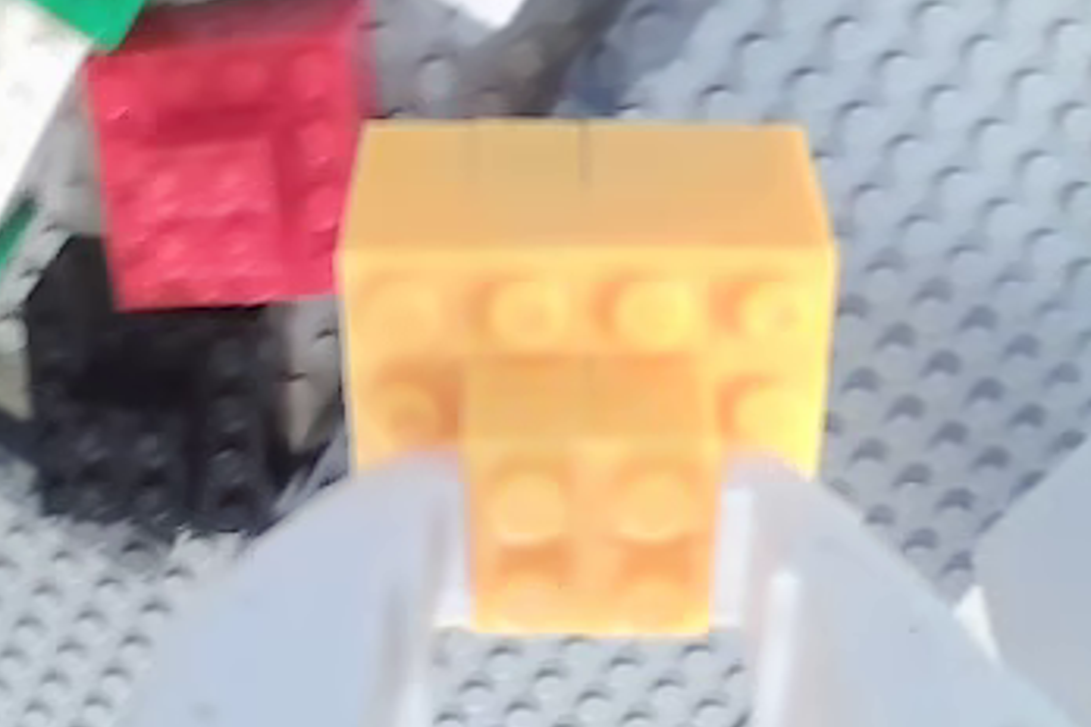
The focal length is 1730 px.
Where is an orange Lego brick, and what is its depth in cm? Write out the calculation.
Location: (581, 327)
Endpoints: (347, 375), (826, 384)
Span in the image = √((826 - 347)² + (384 - 375)²) = 479 px
Physical span ≈ 3.3 cm
Depth = focal length · physical span / span in the image = 1730 · 3.3 / 479 = 11.9 cm
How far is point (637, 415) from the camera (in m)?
0.110
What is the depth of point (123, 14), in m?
0.198
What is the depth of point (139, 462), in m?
0.218
